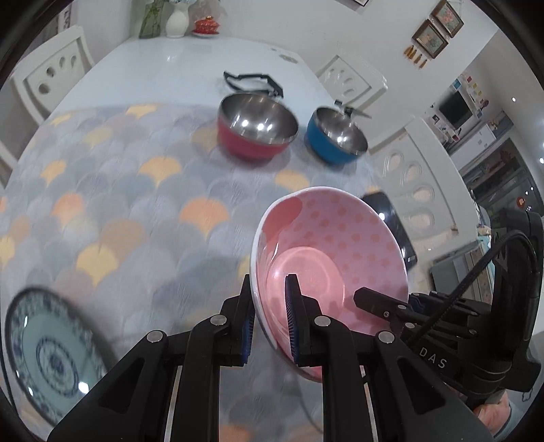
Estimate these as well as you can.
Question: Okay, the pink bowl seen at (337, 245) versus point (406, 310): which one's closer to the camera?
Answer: Point (406, 310)

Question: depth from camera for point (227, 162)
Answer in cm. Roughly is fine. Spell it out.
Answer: Twenty-eight centimetres

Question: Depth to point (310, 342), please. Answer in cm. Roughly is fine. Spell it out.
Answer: Seven centimetres

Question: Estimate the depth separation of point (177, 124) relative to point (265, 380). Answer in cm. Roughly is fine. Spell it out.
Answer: Ten centimetres

